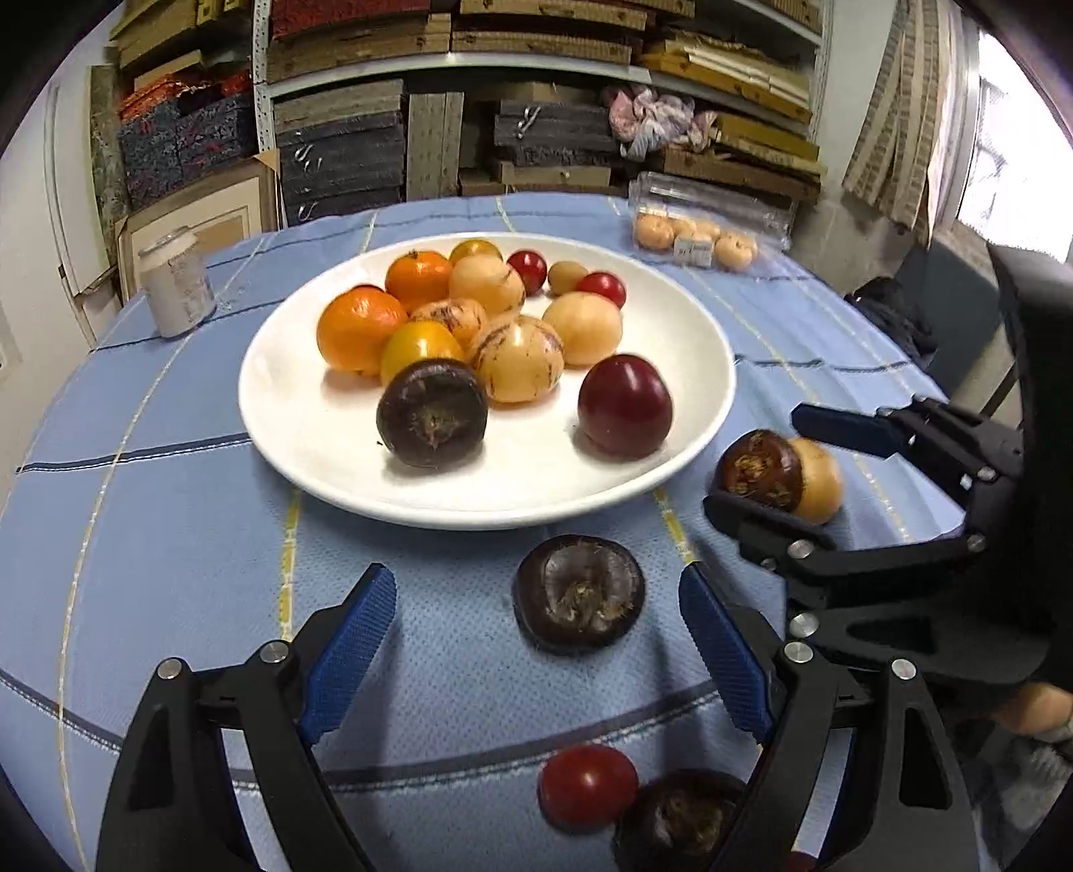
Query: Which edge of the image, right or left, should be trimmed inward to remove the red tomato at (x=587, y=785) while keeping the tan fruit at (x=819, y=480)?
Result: Left
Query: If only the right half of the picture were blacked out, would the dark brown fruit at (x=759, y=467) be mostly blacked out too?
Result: Yes
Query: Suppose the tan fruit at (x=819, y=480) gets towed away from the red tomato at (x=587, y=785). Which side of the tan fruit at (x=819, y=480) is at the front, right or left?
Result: Right
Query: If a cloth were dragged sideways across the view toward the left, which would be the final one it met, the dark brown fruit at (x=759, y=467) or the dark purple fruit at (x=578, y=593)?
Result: The dark purple fruit
